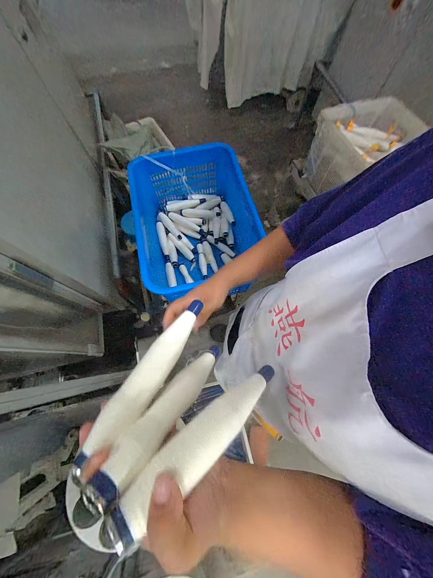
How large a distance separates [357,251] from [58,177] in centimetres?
141.8

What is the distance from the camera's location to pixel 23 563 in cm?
48.4

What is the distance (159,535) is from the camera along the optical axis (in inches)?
5.00

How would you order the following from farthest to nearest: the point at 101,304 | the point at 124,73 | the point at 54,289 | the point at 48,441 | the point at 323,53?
the point at 323,53 > the point at 124,73 > the point at 101,304 > the point at 54,289 > the point at 48,441

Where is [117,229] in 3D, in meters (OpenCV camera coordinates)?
(-0.677, -0.405, 1.382)

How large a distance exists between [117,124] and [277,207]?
1.215 m

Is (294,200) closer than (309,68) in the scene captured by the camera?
Yes

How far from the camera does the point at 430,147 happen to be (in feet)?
0.717

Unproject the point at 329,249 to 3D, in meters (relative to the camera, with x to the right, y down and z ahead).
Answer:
(0.125, -0.044, 0.225)

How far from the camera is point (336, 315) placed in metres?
0.205

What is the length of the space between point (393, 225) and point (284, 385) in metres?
0.215

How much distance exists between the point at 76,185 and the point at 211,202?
786 millimetres

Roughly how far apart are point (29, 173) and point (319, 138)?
1417 mm

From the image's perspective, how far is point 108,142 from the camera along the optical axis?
3.957ft

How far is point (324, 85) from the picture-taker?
1754 millimetres

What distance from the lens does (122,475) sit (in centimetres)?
15.5

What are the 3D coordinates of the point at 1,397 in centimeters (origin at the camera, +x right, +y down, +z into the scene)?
(-61.4, 31.1, 57.8)

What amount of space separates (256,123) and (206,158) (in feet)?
5.596

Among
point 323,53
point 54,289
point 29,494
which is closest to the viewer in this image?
point 29,494

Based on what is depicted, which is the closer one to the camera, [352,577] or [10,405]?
[352,577]

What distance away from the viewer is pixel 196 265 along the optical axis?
0.951 metres

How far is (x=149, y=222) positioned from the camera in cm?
97.0

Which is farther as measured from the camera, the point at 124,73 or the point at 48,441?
the point at 124,73
